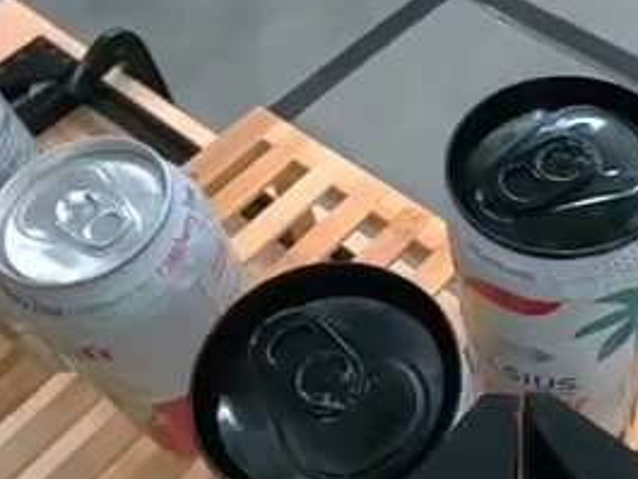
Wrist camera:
Estimate, in the real 3D scene, the distance from the spot at pixel [552, 306] to the black-topped can at pixel [331, 376].
5.6 cm
How far does the spot at pixel [552, 306] lie from the point of view of this shot?
17.2 cm
What's the distance between the spot at pixel [477, 133] and the spot at pixel [215, 123]?
174.5 cm
is the black-topped can at pixel [331, 376] behind the spot at pixel [328, 116] depth-wise
Yes or no?
No
how far away is the spot at pixel [172, 68] from the spot at pixel [569, 287]
196.7 cm
